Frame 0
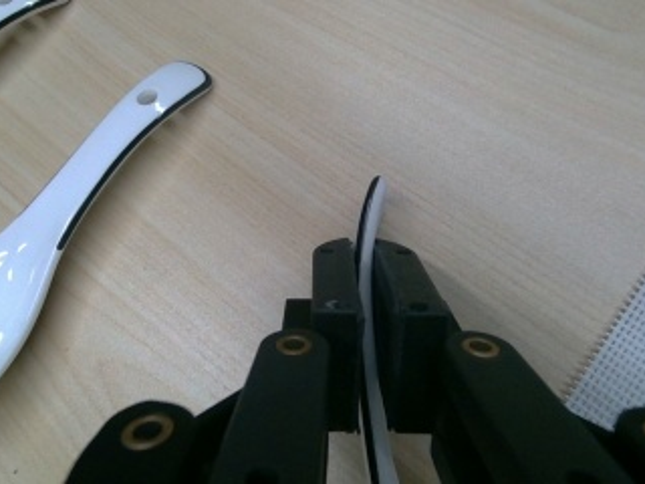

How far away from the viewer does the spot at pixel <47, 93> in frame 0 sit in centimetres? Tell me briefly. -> It's roughly 15.1 cm from the lens.
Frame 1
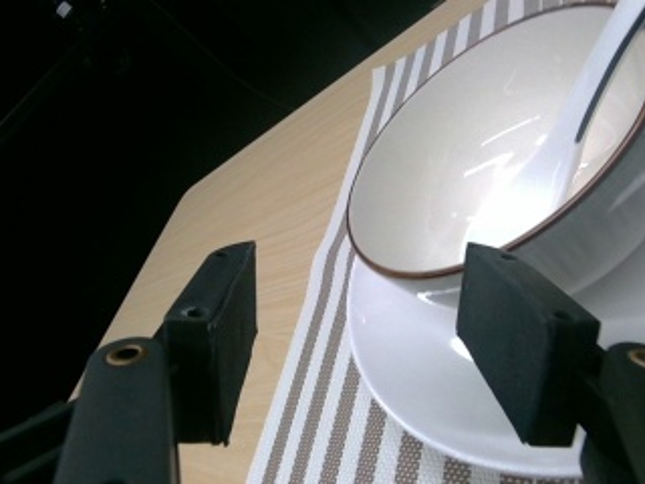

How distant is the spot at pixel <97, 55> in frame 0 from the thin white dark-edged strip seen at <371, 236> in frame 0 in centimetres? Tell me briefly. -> Roughly 12.1 cm.
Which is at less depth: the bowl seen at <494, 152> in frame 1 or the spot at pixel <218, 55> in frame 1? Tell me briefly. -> The bowl seen at <494, 152> in frame 1 is closest.
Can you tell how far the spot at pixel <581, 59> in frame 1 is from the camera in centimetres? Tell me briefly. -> 15.6 cm from the camera.
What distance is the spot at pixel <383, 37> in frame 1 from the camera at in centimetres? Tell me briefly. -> Roughly 156.0 cm.
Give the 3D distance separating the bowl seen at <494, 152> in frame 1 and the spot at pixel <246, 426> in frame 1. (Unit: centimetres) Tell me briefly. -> Roughly 21.6 cm.
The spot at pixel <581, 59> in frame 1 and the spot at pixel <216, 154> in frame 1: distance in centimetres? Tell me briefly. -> Around 156.5 cm.
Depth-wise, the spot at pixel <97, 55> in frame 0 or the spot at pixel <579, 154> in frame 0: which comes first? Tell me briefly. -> The spot at pixel <579, 154> in frame 0, it seems.
